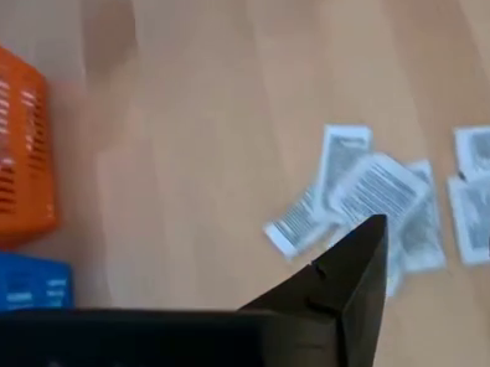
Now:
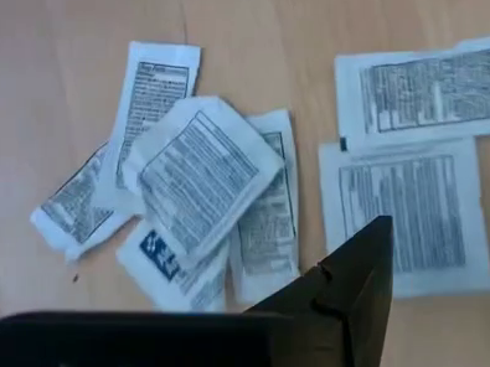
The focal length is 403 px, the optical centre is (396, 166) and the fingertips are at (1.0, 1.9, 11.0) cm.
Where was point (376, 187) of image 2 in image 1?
[483, 199]
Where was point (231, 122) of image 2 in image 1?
[394, 167]
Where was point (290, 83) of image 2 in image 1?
[427, 145]
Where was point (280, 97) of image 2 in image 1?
[422, 153]
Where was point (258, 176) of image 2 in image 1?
[415, 196]
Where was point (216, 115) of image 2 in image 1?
[384, 164]
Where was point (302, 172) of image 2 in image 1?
[439, 193]
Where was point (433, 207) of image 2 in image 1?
out of view
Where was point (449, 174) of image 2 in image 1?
out of view
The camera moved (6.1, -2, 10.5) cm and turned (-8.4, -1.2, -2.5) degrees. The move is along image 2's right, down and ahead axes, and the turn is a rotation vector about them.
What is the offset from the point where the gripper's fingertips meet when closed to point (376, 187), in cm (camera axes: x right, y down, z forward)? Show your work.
In image 1: (483, 199)
Lens distortion: small
Without the rotation = (483, 199) rotated by (8.4, 1.2, 2.5) degrees = (491, 144)
Parallax in x = 491 - 376 = 115 px
Pixels from centre = 491 - 396 = 95 px
Depth = (focal length × move right - pixels from centre × move ahead) / parallax = (403 × 6.1 - 95 × 10.5) / 115 = (2458.3 - 997.5) / 115 = 1460.8 / 115 = 12.7 cm
Right of the camera = (x - centre x) × depth / focal length = (376 - 396) × 12.7 / 403 = -0.6 cm
Down from the camera = (y - centre y) × depth / focal length = (187 - 166) × 12.7 / 403 = 0.7 cm
Offset = (right, down, depth) - fingertips = (-0.6, 0.7, 12.7) - (1.0, 1.9, 11.0) = (-1.6, -1.2, 1.7) cm
Would the fingertips close on that exact spot? no
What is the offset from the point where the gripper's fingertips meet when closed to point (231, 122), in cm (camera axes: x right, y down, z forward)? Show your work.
In image 1: (394, 167)
Lens distortion: small
Without the rotation = (394, 167) rotated by (8.4, 1.2, 2.5) degrees = (404, 108)
Parallax in x = 404 - 231 = 173 px
Pixels from centre = 404 - 396 = 8 px
Depth = (focal length × move right - pixels from centre × move ahead) / parallax = (403 × 6.1 - 8 × 10.5) / 173 = (2458.3 - 84) / 173 = 2374.3 / 173 = 13.7 cm
Right of the camera = (x - centre x) × depth / focal length = (231 - 396) × 13.7 / 403 = -5.6 cm
Down from the camera = (y - centre y) × depth / focal length = (122 - 166) × 13.7 / 403 = -1.5 cm
Offset = (right, down, depth) - fingertips = (-5.6, -1.5, 13.7) - (1.0, 1.9, 11.0) = (-6.6, -3.4, 2.7) cm
Would the fingertips close on that exact spot? no
